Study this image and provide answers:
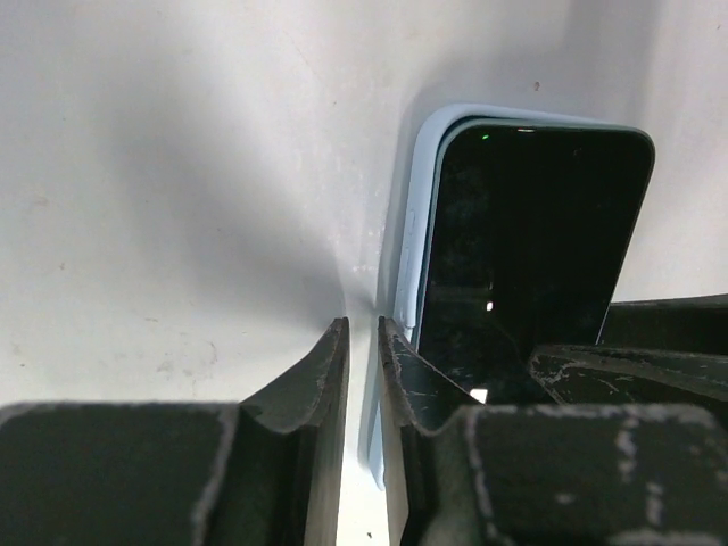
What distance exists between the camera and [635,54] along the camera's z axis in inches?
5.74

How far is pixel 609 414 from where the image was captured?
0.106 ft

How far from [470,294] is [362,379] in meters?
0.050

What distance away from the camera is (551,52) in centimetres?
13.6

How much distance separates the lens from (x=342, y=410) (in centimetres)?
11.2

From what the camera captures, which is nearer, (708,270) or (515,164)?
(515,164)

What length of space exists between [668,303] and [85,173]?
179 millimetres

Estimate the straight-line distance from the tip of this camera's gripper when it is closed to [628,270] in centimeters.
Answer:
12.4

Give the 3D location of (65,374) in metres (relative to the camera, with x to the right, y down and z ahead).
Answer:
(-0.085, 0.030, 0.124)

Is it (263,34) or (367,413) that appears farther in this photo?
(367,413)

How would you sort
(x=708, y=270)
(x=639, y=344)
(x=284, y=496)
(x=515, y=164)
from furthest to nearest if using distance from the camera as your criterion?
(x=708, y=270), (x=639, y=344), (x=515, y=164), (x=284, y=496)

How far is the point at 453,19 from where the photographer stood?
4.81 inches

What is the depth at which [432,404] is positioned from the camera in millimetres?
76

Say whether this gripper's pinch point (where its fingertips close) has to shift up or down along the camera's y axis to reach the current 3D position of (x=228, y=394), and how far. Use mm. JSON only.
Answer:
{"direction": "down", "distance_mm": 23}

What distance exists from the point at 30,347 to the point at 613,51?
0.651 ft

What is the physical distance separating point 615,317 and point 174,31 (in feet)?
0.548

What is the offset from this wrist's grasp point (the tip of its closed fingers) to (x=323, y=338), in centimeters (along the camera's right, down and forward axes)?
(-0.9, 0.1, -2.9)

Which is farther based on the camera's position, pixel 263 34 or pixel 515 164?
pixel 515 164

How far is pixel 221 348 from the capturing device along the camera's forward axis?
5.41 inches

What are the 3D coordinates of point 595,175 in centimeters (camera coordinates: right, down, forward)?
(7.7, -3.1, 14.3)

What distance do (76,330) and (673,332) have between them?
0.607 feet

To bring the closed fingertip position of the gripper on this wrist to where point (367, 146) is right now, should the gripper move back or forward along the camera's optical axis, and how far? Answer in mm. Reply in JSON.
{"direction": "back", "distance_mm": 21}

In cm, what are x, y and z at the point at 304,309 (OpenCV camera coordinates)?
(-1.9, 1.3, 14.2)

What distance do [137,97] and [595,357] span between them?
0.472 feet

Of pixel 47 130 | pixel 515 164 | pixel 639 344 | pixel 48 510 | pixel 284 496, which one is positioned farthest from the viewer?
pixel 639 344

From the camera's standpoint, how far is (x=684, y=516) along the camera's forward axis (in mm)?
28

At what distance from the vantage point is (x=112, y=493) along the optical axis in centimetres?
2.9
